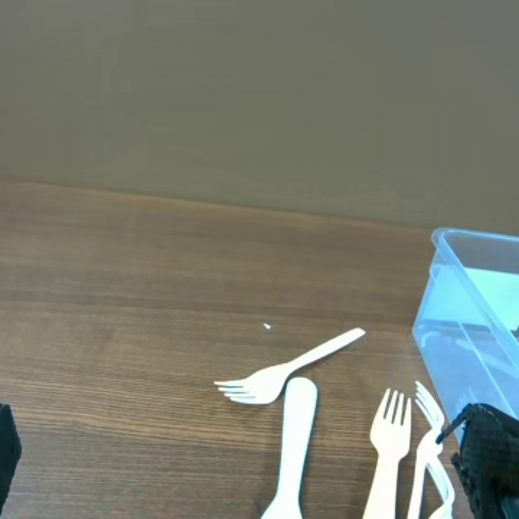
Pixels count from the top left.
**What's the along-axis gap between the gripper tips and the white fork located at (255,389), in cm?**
19.0 cm

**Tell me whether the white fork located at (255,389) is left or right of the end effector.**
right

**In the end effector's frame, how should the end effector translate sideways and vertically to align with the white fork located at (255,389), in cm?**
right 1.1 cm and down 15.9 cm

